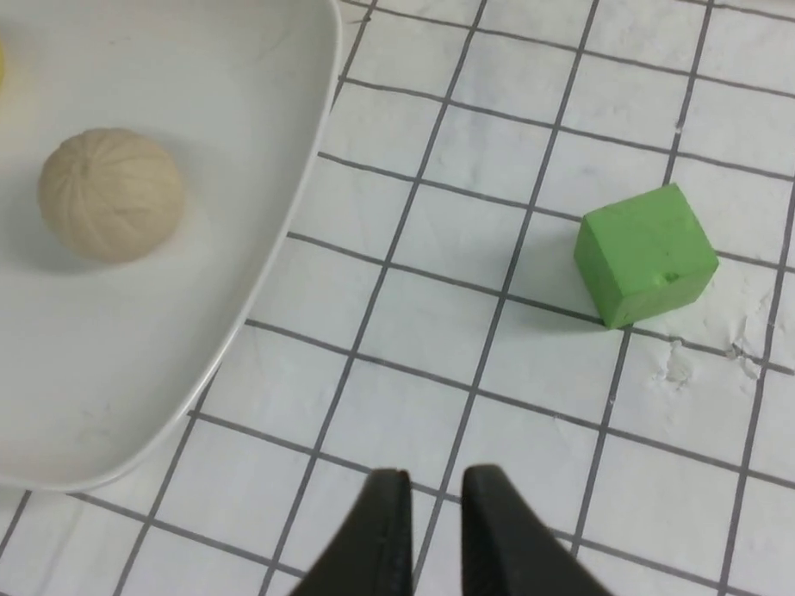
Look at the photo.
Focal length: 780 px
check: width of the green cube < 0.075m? Yep
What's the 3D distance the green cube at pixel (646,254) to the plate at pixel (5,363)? Roughly 0.236m
